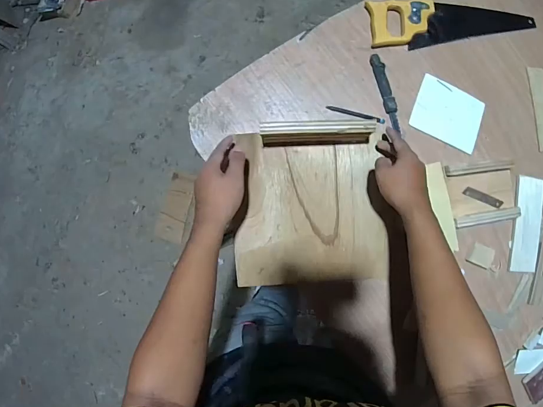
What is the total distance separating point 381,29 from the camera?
1.958ft

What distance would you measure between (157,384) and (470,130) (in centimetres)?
65.3

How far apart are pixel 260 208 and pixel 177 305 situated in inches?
10.60

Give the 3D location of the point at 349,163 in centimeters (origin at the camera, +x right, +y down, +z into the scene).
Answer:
(13.3, -7.1, 61.3)

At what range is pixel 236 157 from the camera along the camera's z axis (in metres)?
0.518

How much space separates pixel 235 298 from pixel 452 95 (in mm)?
1087

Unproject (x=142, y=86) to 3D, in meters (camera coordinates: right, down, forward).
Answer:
(-0.546, -0.501, 1.409)

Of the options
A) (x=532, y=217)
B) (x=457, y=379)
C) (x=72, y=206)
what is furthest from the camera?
(x=72, y=206)

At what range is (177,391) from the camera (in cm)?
33.4

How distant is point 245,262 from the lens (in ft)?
2.042

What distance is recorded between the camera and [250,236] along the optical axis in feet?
2.036

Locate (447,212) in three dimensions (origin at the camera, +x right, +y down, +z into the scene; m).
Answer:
(0.309, 0.010, 0.592)

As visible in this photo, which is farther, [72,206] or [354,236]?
[72,206]

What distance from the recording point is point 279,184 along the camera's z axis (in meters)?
0.620

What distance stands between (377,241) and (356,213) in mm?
61

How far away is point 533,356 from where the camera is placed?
0.610 m

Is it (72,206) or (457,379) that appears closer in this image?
(457,379)

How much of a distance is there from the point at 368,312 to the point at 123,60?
142.3 centimetres

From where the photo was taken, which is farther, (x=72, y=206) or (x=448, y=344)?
(x=72, y=206)

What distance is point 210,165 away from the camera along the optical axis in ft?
1.683

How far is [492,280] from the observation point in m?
0.611

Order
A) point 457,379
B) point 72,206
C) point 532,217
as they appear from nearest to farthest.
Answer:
point 457,379, point 532,217, point 72,206

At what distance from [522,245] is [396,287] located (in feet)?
0.941
